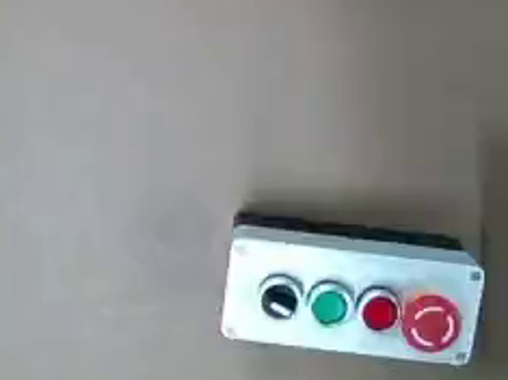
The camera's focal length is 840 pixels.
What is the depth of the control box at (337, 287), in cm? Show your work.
Physical size ~ 16.9 cm
Endpoints: (227, 275), (478, 304)
Size in pixels = sqrt((478 - 227)**2 + (304 - 275)**2) = 253 px
Depth = focal length * physical size / size in pixels = 840 * 16.9 / 253 = 56.1 cm
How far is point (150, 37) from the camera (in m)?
0.603
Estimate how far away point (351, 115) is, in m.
0.610
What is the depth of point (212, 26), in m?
0.601
